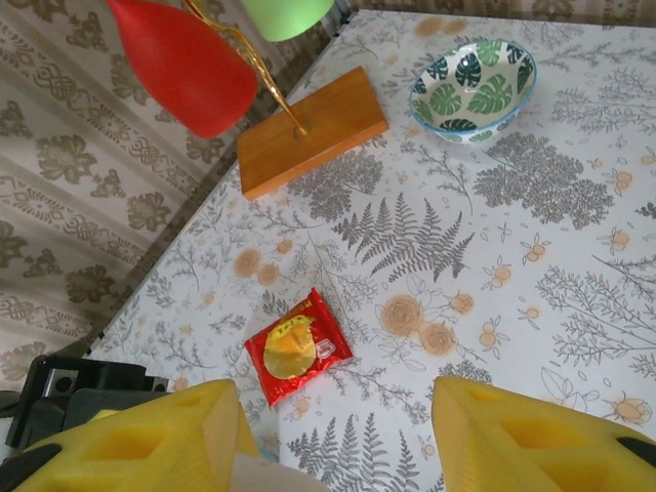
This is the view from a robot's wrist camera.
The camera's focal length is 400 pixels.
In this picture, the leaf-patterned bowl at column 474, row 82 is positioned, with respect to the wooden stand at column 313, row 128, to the right.
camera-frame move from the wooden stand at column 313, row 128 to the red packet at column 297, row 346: 0.9 centimetres left, 25.8 centimetres down and 13.5 centimetres back
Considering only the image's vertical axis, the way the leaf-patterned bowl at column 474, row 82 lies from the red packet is up.
